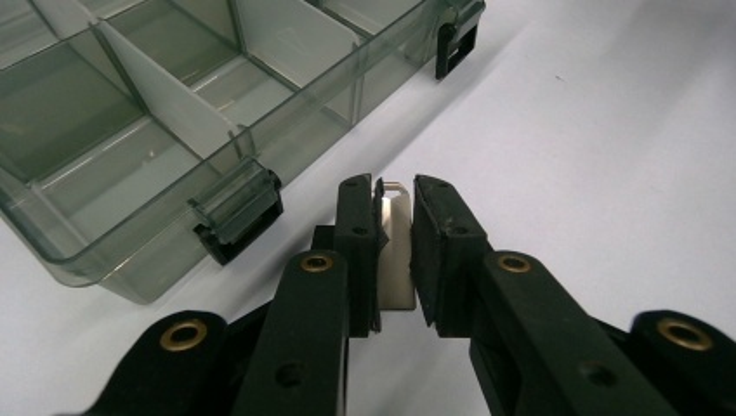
Calculate the distance from the spot at 59,110 to the spot at 72,94. Report lengths in millimeters. Digits only. 6
Calculate the distance from the spot at 537,71 to the spot at 66,184. Report lengths in millimeters. Digits only. 200
Calculate the distance from the spot at 217,85 to the spot at 37,352. Report lengths in millimeters. Digits only. 110
How far away does the spot at 37,352 sit from the point where this was shot, in millimeters? Digits only. 105
Which sits in front relative to the camera, the spot at 66,184 or the spot at 537,71? spot at 66,184
the depth at the spot at 59,110, in millimeters? Digits only. 118
